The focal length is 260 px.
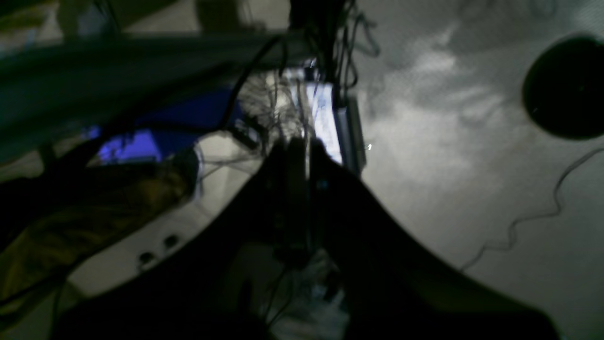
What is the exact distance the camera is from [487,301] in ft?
0.15
